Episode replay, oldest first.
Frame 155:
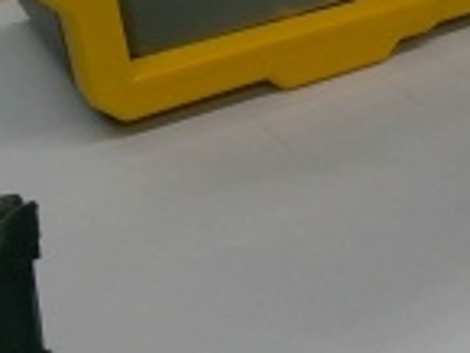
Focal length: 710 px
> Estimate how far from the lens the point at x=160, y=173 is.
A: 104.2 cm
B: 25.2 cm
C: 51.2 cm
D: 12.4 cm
B
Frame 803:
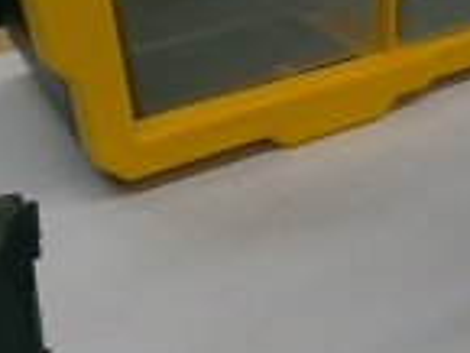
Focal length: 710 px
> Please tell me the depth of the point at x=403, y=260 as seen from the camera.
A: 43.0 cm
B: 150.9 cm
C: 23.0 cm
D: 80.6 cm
C
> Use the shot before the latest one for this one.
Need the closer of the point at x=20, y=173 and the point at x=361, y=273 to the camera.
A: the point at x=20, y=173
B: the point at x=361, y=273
B
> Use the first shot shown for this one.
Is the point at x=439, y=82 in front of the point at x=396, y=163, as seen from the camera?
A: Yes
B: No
B
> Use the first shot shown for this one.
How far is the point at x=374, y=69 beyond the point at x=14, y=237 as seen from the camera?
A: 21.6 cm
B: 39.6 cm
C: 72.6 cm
A
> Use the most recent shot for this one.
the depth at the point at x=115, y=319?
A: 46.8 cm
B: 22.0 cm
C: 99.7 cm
B
